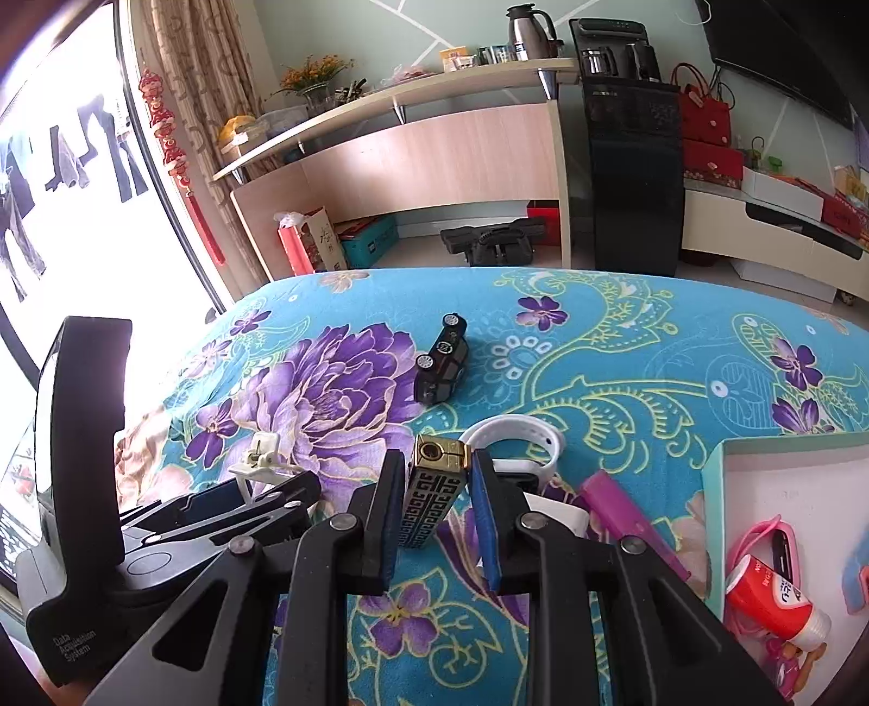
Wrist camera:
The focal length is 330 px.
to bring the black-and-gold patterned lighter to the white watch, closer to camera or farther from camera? farther
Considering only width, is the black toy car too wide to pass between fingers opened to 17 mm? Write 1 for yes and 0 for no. 1
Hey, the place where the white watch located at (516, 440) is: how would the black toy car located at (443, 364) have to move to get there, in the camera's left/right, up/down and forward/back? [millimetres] right by 44, down by 47, back by 25
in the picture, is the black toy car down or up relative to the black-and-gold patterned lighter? up
